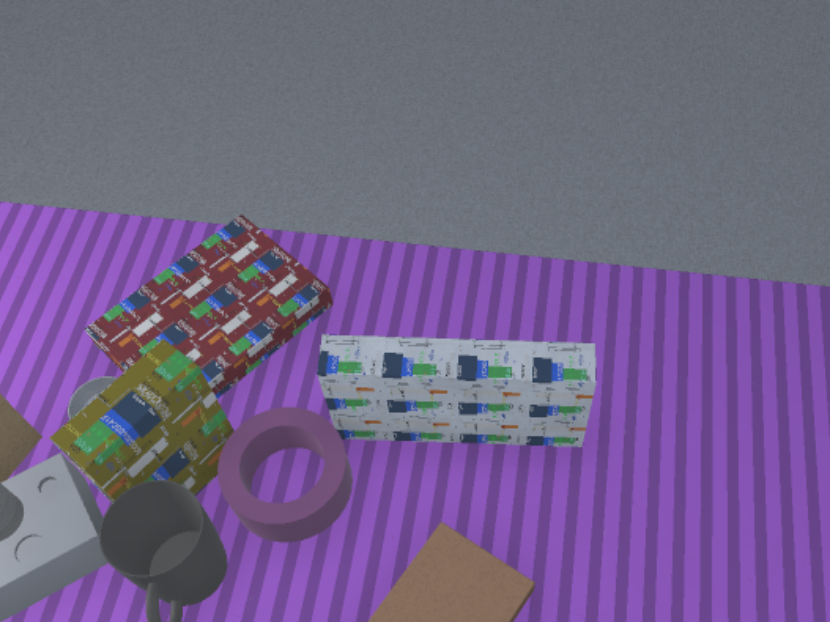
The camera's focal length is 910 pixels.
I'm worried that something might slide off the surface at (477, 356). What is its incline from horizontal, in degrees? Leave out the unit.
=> 0
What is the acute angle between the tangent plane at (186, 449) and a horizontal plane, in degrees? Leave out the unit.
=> 90
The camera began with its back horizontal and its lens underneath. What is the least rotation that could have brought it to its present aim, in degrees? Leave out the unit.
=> 34
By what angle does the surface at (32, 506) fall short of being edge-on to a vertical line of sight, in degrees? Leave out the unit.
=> 88
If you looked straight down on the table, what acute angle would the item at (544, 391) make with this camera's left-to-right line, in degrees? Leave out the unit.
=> 4
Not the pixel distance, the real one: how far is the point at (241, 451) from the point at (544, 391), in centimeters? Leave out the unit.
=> 28
